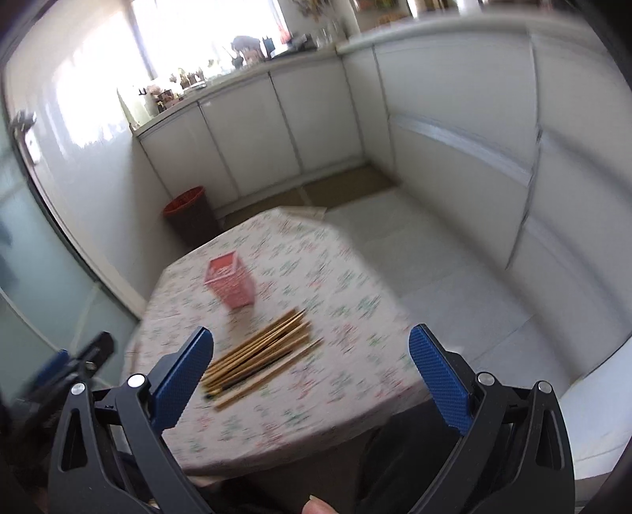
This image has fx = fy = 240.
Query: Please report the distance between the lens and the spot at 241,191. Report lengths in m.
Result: The depth is 1.371 m.
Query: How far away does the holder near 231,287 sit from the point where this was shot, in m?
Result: Approximately 0.479 m.
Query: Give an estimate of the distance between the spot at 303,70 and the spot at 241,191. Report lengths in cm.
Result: That's roughly 79.2 cm.
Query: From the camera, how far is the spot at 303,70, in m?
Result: 0.987 m or so.
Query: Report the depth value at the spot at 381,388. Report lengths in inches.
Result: 12.6 in.
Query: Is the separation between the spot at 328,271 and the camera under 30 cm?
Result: No
